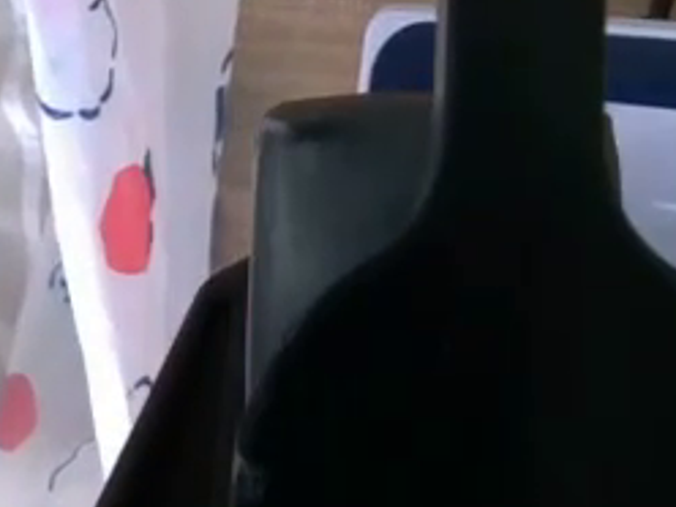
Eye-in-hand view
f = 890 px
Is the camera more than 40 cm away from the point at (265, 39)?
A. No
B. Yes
A

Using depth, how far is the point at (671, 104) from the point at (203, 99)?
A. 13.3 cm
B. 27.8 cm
A

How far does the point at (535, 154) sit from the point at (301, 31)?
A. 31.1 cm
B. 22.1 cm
B

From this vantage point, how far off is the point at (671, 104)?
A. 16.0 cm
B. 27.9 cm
A

